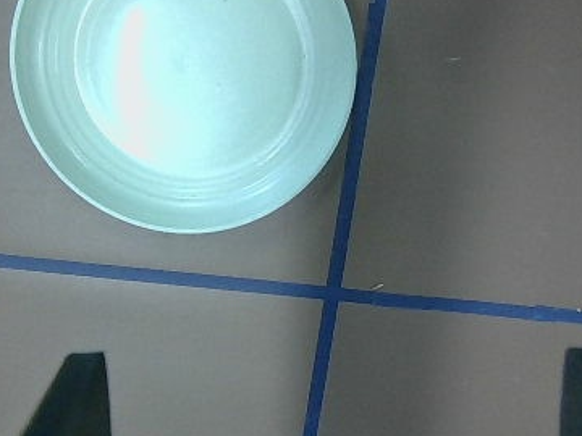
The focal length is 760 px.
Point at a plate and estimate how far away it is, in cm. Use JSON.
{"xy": [186, 50], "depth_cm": 44.6}
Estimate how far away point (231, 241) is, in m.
0.491
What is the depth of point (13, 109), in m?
0.462
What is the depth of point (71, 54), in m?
0.442
